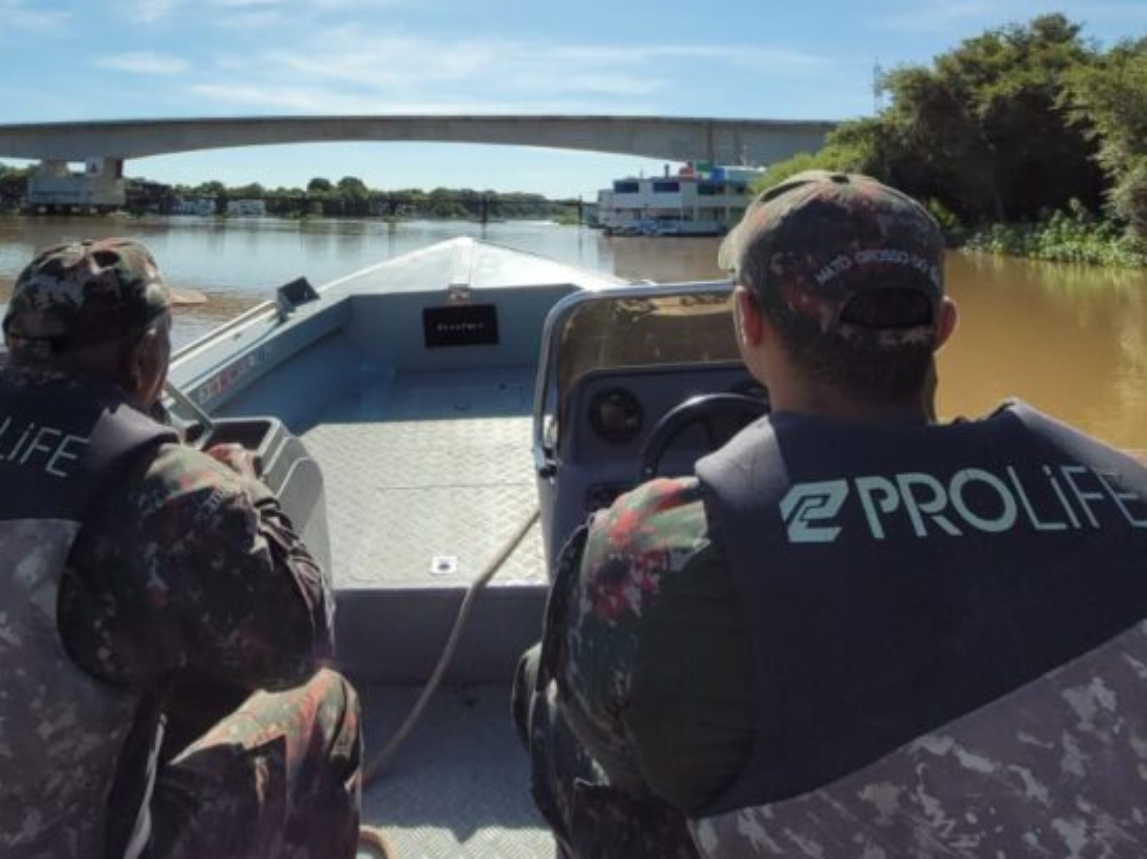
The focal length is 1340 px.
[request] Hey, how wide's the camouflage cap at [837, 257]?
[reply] 18.9 centimetres
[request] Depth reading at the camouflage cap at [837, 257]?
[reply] 115.3 centimetres
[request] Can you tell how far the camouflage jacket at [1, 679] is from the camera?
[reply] 120.4 centimetres
